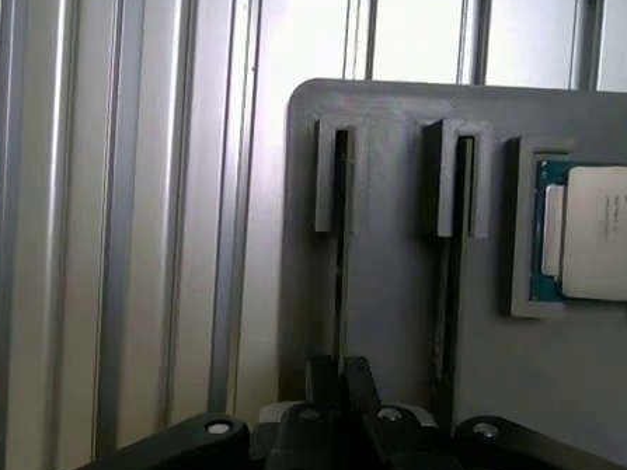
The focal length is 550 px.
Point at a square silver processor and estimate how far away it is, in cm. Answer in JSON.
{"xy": [622, 250], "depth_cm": 17.0}
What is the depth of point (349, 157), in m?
0.16
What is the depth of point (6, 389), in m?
0.19
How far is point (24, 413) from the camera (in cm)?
18.7
